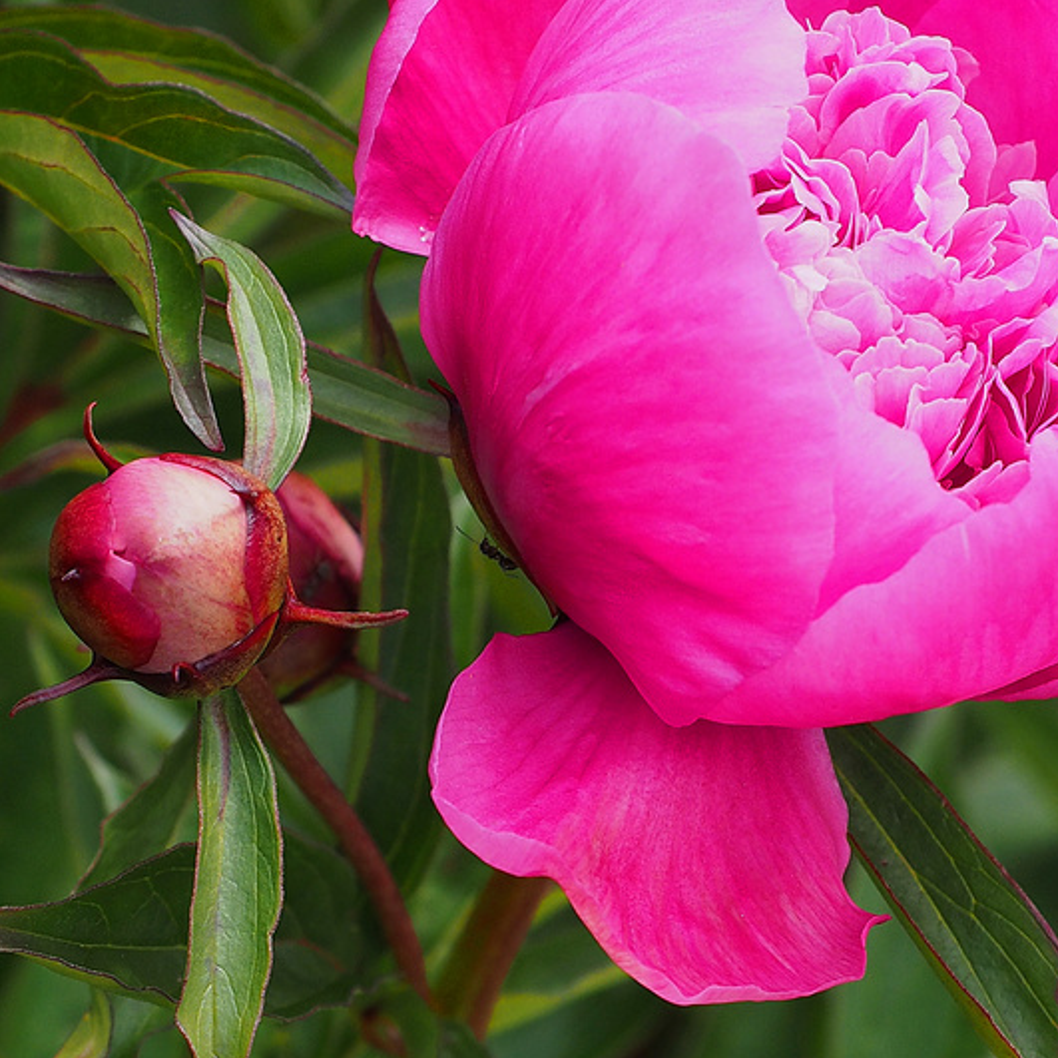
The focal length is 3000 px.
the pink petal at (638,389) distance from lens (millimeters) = 255
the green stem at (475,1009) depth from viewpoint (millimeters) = 299
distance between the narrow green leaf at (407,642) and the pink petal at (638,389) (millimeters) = 58
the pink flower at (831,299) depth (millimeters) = 273
